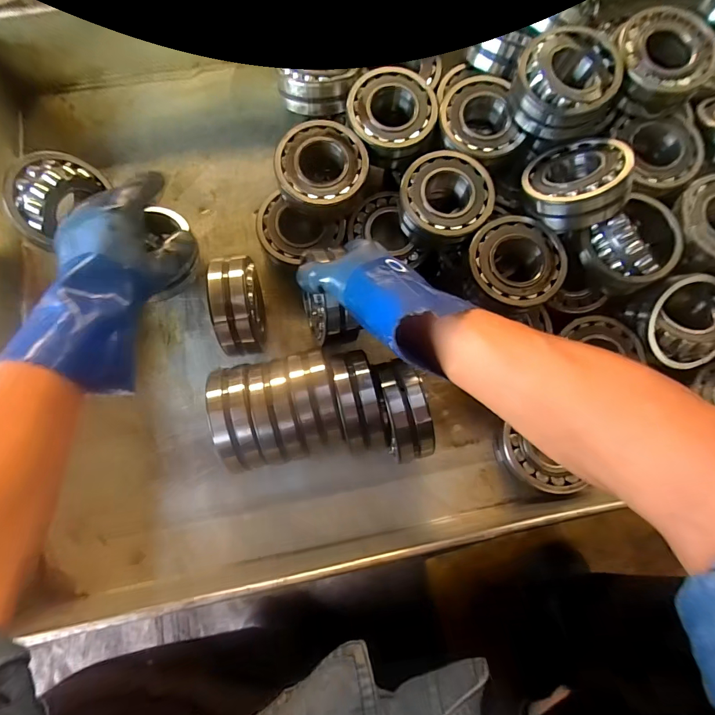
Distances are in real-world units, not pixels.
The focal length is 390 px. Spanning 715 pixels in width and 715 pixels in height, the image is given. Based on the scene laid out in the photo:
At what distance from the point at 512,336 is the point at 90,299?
35.2 cm

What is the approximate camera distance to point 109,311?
0.354m

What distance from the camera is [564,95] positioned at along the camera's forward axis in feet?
1.497

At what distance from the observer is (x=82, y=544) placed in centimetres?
47.1

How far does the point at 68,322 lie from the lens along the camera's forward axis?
33.1cm

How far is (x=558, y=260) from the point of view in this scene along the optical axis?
474 mm

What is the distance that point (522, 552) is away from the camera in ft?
1.876

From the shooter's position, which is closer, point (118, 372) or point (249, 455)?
point (118, 372)

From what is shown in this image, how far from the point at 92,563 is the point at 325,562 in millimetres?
276

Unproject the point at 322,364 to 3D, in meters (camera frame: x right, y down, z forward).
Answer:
(-0.037, 0.007, 0.413)

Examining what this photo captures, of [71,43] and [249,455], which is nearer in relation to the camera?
[249,455]

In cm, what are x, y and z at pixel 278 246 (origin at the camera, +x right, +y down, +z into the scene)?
(-10.4, -14.7, 51.9)

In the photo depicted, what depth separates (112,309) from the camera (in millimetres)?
356

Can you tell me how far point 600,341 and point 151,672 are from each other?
0.582m

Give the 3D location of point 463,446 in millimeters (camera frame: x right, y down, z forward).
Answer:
(138, 115, 512)

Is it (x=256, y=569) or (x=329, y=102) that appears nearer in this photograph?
(x=256, y=569)

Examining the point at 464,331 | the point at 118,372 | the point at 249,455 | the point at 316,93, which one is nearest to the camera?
the point at 464,331

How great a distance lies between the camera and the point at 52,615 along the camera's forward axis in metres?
0.430

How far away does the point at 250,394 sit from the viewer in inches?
15.79

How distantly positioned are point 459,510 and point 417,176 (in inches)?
16.55

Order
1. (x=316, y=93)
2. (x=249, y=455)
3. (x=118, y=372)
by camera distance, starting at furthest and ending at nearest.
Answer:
(x=316, y=93)
(x=249, y=455)
(x=118, y=372)

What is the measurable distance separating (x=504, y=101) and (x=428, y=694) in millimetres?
613

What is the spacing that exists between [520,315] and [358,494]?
0.305 metres
